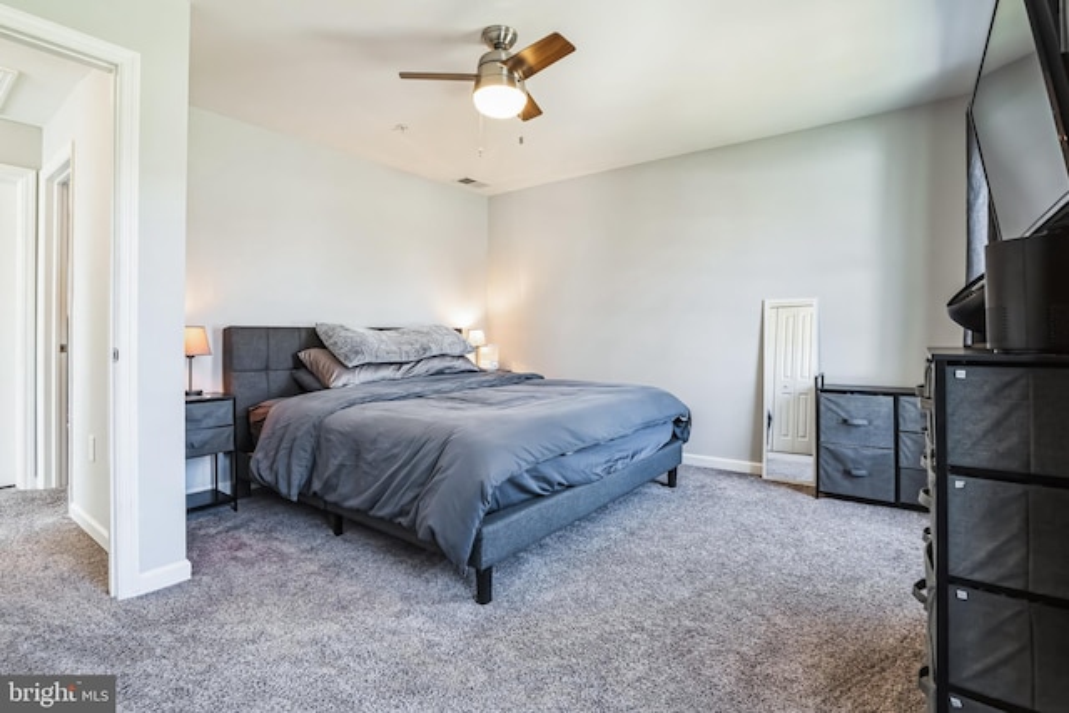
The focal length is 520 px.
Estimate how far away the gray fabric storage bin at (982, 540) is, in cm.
111.1
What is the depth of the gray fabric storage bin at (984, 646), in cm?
112.0
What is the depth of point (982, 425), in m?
1.12
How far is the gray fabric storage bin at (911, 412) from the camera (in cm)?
324.8
